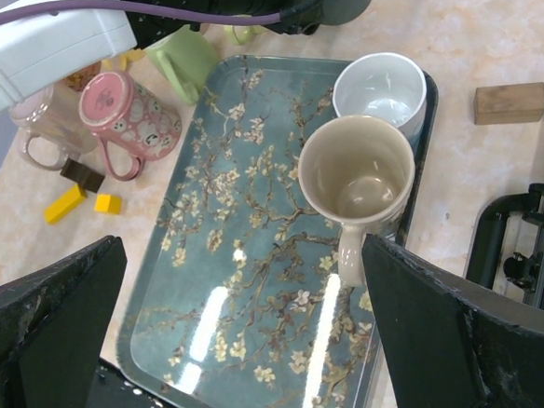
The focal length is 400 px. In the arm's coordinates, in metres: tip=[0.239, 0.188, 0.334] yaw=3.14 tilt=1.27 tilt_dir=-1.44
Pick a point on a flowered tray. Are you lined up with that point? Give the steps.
Flowered tray: at (249, 333)
Going straight down, the gripper lands at: (361, 308)
Gap right in the image ≈ -0.129 m
Gap up in the image ≈ -0.023 m
Image right, in the arm's axes = (cos(yaw), sin(yaw)) = (cos(3.14), sin(3.14)) = (-1.000, 0.002)
Image up, in the arm's axes = (-sin(yaw), cos(yaw)) = (-0.002, -1.000)
Move = gap right · image right + gap up · image up = -0.129 · (-1.000, 0.002) + (-0.023) · (-0.002, -1.000) = (0.129, 0.023) m
New position = tip + move = (0.239, 0.188) + (0.129, 0.023) = (0.368, 0.211) m
Length of the move = √(0.129² + 0.023²) = 0.131 m
Lined up (within 0.02 m)? 0.131 ≥ 0.02, so no
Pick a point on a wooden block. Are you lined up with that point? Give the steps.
Wooden block: at (510, 104)
Going straight down, the gripper lands at: (361, 308)
Gap right in the image ≈ 0.169 m
Gap up in the image ≈ 0.188 m
Image right, in the arm's axes = (cos(yaw), sin(yaw)) = (cos(3.14), sin(3.14)) = (-1.000, 0.002)
Image up, in the arm's axes = (-sin(yaw), cos(yaw)) = (-0.002, -1.000)
Move = gap right · image right + gap up · image up = 0.169 · (-1.000, 0.002) + 0.188 · (-0.002, -1.000) = (-0.169, -0.188) m
New position = tip + move = (0.239, 0.188) + (-0.169, -0.188) = (0.070, 0.000) m
Length of the move = √((-0.169)² + (-0.188)²) = 0.253 m
Lined up (within 0.02 m)? 0.253 ≥ 0.02, so no
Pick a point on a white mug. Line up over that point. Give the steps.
White mug: at (380, 82)
Going straight down, the gripper lands at: (361, 308)
Gap right in the image ≈ 0.050 m
Gap up in the image ≈ 0.224 m
Image right, in the arm's axes = (cos(yaw), sin(yaw)) = (cos(3.14), sin(3.14)) = (-1.000, 0.002)
Image up, in the arm's axes = (-sin(yaw), cos(yaw)) = (-0.002, -1.000)
Move = gap right · image right + gap up · image up = 0.050 · (-1.000, 0.002) + 0.224 · (-0.002, -1.000) = (-0.050, -0.224) m
New position = tip + move = (0.239, 0.188) + (-0.050, -0.224) = (0.189, -0.036) m
Length of the move = √((-0.050)² + (-0.224)²) = 0.230 m
Lined up before the move (within 0.02 m)? 0.230 ≥ 0.02, so no
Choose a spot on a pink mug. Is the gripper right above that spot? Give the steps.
Pink mug: at (126, 118)
Going straight down, the gripper lands at: (361, 308)
Gap right in the image ≈ -0.247 m
Gap up in the image ≈ 0.224 m
Image right, in the arm's axes = (cos(yaw), sin(yaw)) = (cos(3.14), sin(3.14)) = (-1.000, 0.002)
Image up, in the arm's axes = (-sin(yaw), cos(yaw)) = (-0.002, -1.000)
Move = gap right · image right + gap up · image up = -0.247 · (-1.000, 0.002) + 0.224 · (-0.002, -1.000) = (0.247, -0.224) m
New position = tip + move = (0.239, 0.188) + (0.247, -0.224) = (0.486, -0.036) m
Length of the move = √(0.247² + (-0.224)²) = 0.333 m
Lined up (within 0.02 m)? 0.333 ≥ 0.02, so no
